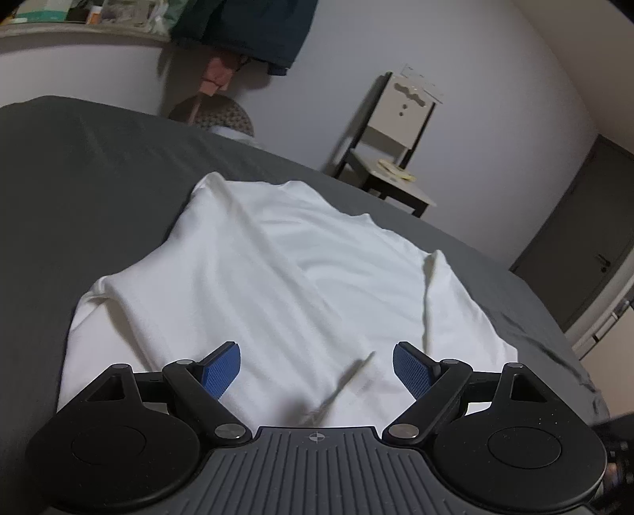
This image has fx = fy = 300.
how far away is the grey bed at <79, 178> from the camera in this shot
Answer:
22.6 centimeters, roughly.
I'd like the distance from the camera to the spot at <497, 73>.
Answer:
Approximately 145.4 centimeters.
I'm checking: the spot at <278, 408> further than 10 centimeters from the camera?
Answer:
yes
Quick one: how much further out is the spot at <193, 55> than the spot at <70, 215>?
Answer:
Estimated 82.7 centimeters.
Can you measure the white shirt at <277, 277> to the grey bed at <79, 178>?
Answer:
Roughly 23.3 centimeters.
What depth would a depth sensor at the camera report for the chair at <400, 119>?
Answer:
Somewhere near 158.7 centimeters.
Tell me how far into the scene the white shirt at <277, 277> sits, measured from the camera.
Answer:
That's 25.2 centimeters.
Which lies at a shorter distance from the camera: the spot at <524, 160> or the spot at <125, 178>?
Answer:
The spot at <125, 178>.
